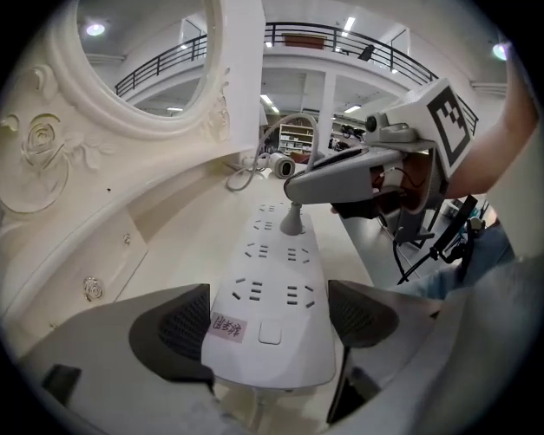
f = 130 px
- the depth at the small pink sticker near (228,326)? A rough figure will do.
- Depth: 7 centimeters.
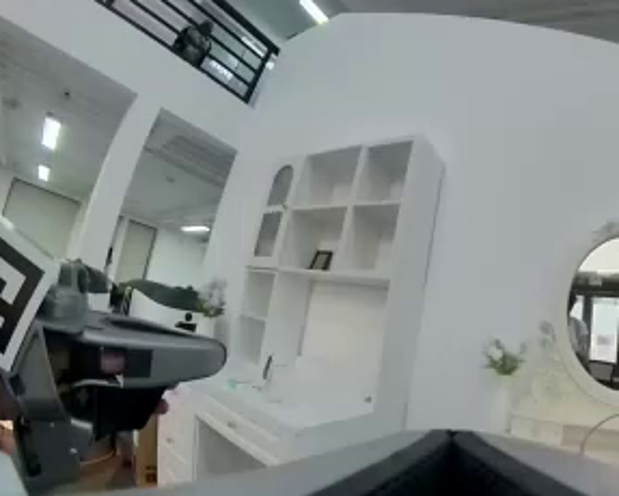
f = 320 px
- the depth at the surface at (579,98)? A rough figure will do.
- Depth: 103 centimeters.
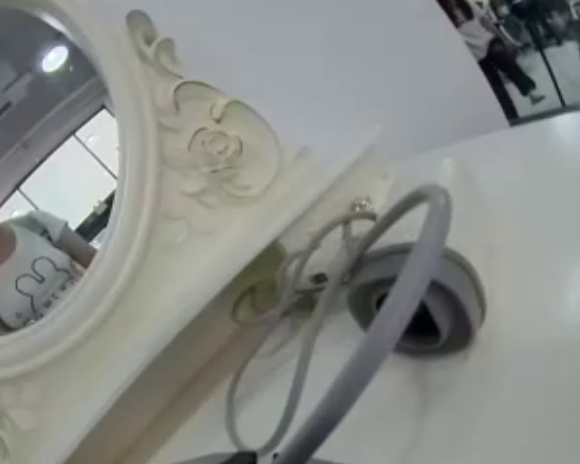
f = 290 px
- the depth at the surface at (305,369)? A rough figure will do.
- Depth: 20 centimeters.
